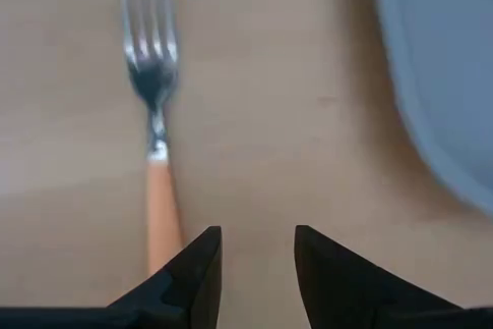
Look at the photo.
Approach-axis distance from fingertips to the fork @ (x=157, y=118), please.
Something like 7.1 cm.
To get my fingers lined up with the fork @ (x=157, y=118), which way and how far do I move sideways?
It comes to 4.3 cm to the left.
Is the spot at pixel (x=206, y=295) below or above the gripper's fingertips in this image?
In the image, the spot at pixel (x=206, y=295) is below the gripper's fingertips.
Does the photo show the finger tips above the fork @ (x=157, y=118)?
No.
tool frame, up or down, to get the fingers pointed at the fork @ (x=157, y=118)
Move up.
